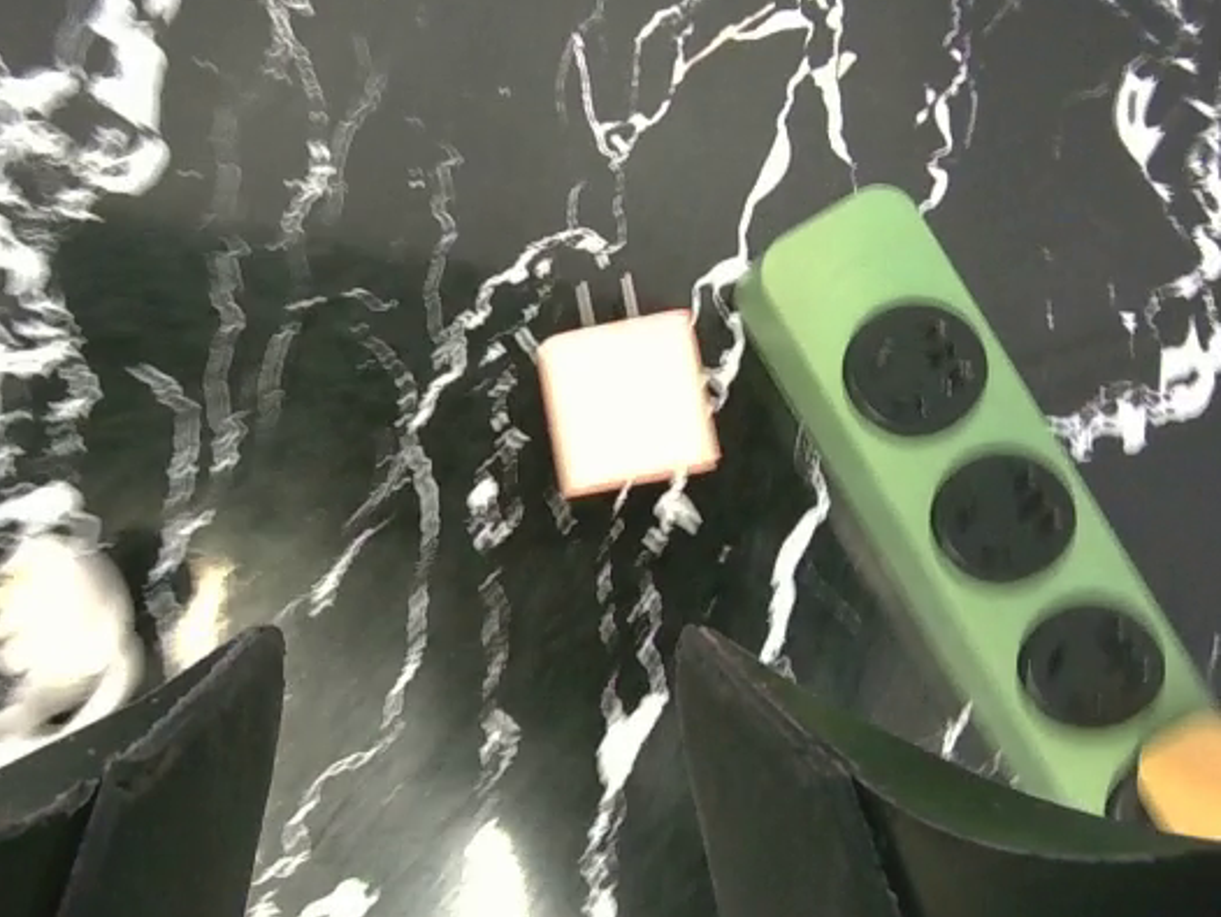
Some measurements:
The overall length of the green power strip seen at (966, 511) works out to 166 mm.
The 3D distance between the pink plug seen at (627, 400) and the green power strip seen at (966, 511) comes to 93 mm.
